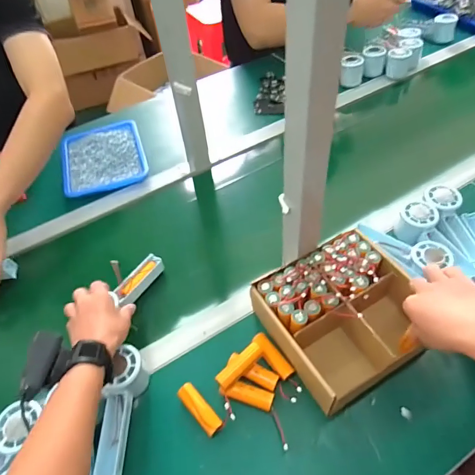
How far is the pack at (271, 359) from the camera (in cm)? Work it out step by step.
Opposite edges: (255, 335), (289, 377)
True span ~ 7.5 cm
Apparent span = sqrt((289 - 255)**2 + (377 - 335)**2) = 54 px
Focal length ~ 370 px
Distance = focal length * true span / apparent span = 370 * 7.5 / 54 = 51.4 cm
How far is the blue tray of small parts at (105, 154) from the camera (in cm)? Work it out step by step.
Opposite edges: (62, 172), (144, 150)
True span ~ 18.7 cm
Apparent span = sqrt((144 - 62)**2 + (172 - 150)**2) = 85 px
Distance = focal length * true span / apparent span = 370 * 18.7 / 85 = 81.4 cm
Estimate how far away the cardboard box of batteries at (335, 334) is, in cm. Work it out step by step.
Opposite edges: (299, 258), (383, 378)
True span ~ 20.5 cm
Apparent span = sqrt((383 - 299)**2 + (378 - 258)**2) = 146 px
Distance = focal length * true span / apparent span = 370 * 20.5 / 146 = 52.0 cm
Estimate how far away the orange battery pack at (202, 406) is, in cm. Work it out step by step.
Opposite edges: (181, 386), (217, 431)
True span ~ 7.5 cm
Apparent span = sqrt((217 - 181)**2 + (431 - 386)**2) = 58 px
Distance = focal length * true span / apparent span = 370 * 7.5 / 58 = 47.8 cm
